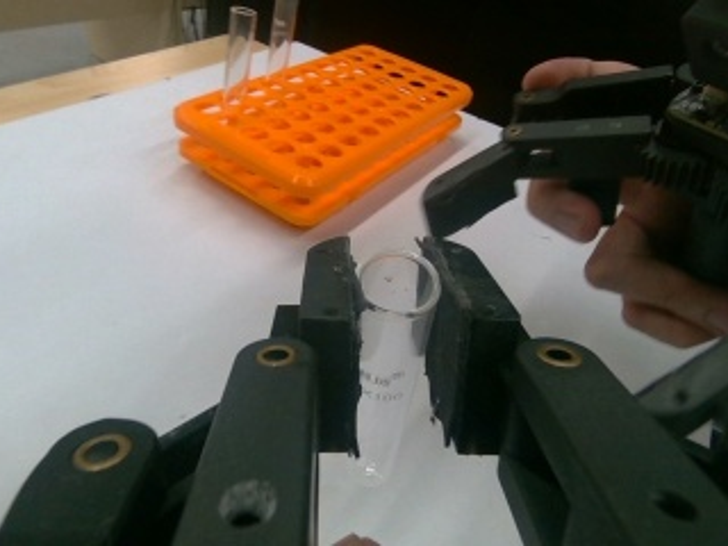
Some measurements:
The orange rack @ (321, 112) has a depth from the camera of 36.1 cm.
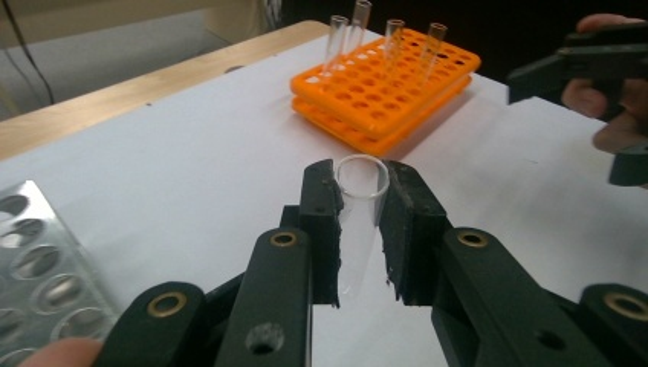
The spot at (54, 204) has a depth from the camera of 26.8 cm.
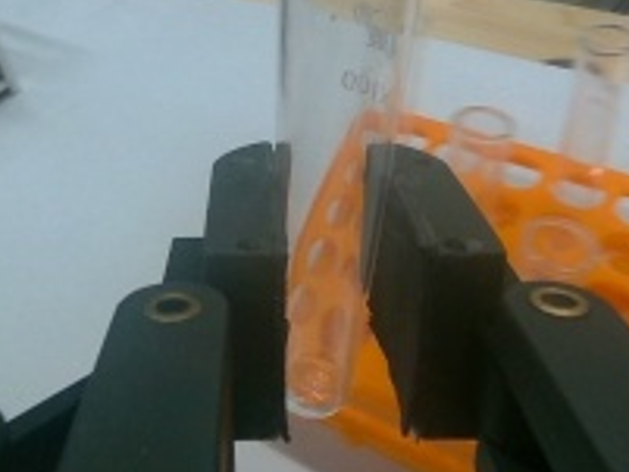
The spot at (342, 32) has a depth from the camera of 7.2 cm.
